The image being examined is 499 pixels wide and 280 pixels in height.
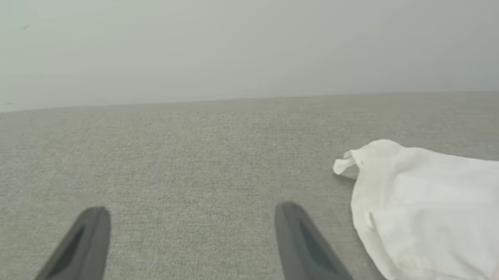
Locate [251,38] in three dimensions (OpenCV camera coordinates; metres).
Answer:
(0.000, -0.135, 0.581)

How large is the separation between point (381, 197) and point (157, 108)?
0.26m

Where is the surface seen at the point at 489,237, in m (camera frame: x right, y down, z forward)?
(0.107, 0.044, 0.191)

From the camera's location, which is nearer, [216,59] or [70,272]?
[70,272]

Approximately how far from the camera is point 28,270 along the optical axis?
21.2 cm

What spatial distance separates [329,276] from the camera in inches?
3.10

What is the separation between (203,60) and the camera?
1.957 feet

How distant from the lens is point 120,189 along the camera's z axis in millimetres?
277

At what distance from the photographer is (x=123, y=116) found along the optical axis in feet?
1.34

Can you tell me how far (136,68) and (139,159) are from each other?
32.0 centimetres

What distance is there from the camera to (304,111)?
15.47 inches

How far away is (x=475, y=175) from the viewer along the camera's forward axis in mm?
261

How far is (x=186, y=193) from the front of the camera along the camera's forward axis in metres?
0.27

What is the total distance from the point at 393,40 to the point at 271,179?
382 mm

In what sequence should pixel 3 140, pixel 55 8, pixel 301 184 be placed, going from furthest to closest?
pixel 55 8, pixel 3 140, pixel 301 184

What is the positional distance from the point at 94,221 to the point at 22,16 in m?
0.58

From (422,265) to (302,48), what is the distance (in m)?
0.43

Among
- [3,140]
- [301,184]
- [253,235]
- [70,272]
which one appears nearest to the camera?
[70,272]

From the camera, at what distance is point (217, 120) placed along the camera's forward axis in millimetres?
385

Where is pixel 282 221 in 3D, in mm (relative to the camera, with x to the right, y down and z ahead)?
(8, 19, 98)

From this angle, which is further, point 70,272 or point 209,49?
point 209,49

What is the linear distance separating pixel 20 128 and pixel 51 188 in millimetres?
145

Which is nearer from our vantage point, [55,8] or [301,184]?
[301,184]
